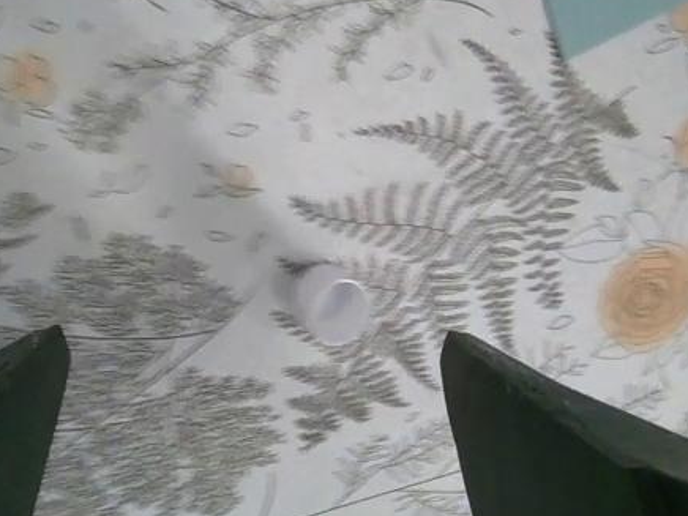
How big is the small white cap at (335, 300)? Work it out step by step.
Actual size: about 2.2 cm
Endpoints: (307, 329), (355, 281)
Size in pixels = sqrt((355 - 307)^2 + (329 - 281)^2) = 68 px
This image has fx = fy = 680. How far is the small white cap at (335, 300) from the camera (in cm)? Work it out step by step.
Depth = focal length * actual size / size in pixels = 680 * 2.2 / 68 = 22.0 cm
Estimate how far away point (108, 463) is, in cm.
22.6
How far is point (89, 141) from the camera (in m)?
0.20
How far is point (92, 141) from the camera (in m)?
0.20
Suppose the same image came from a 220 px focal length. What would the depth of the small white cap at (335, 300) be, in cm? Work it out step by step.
Depth = focal length * actual size / size in pixels = 220 * 2.2 / 68 = 7.1 cm
